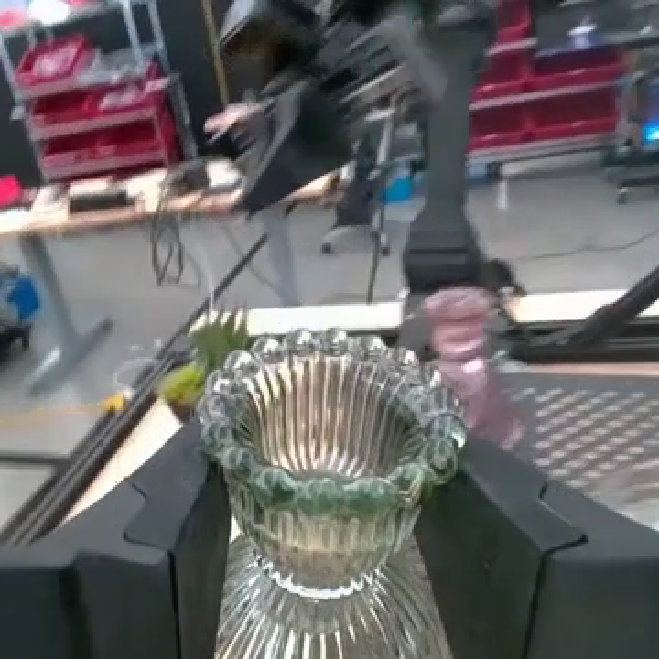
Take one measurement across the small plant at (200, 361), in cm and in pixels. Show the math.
Actual size ~ 12.3 cm
Opposite edges: (168, 401), (241, 312)
Size in pixels = sqrt((241 - 168)**2 + (401 - 312)**2) = 115 px
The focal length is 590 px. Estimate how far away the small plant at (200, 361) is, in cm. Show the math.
Distance = focal length * actual size / size in pixels = 590 * 12.3 / 115 = 63.1 cm
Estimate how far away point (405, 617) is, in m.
0.097
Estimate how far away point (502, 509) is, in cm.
6.8
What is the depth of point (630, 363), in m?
0.623
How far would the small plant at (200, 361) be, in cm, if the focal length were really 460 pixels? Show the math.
Distance = focal length * actual size / size in pixels = 460 * 12.3 / 115 = 49.2 cm
